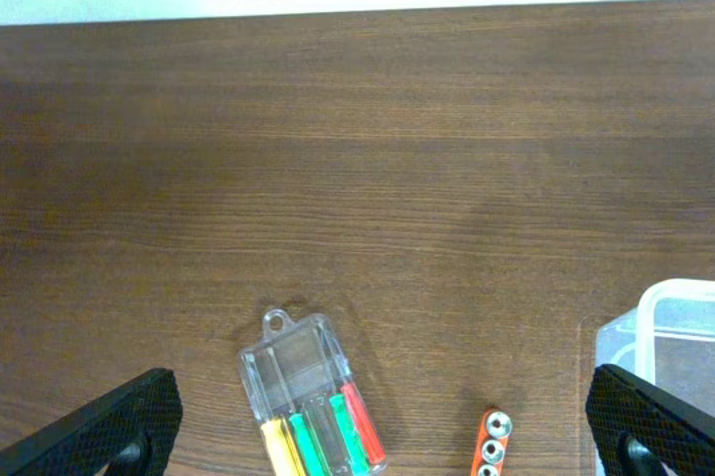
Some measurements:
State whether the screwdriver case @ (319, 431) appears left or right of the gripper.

left

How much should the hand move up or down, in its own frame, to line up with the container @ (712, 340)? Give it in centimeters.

down by 12.3

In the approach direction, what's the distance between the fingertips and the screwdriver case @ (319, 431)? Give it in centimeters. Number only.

13.8

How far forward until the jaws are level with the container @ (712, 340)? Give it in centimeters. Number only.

16.6

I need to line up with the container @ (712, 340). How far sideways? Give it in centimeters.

right by 22.7

